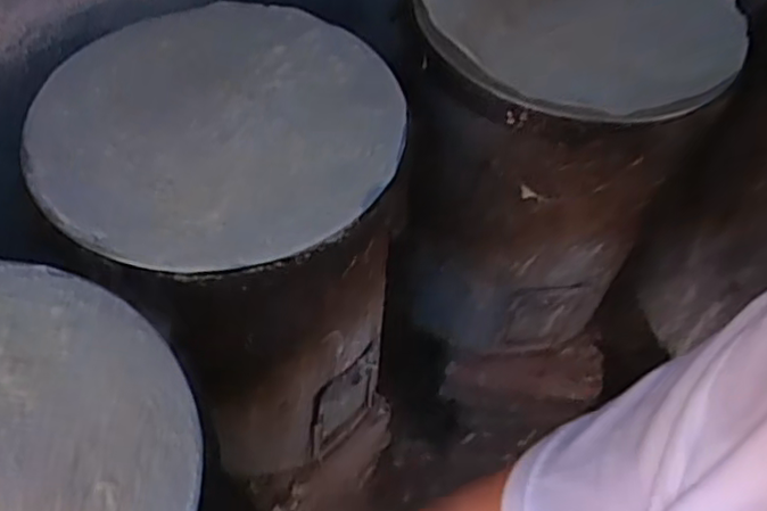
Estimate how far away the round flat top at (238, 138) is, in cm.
74.0
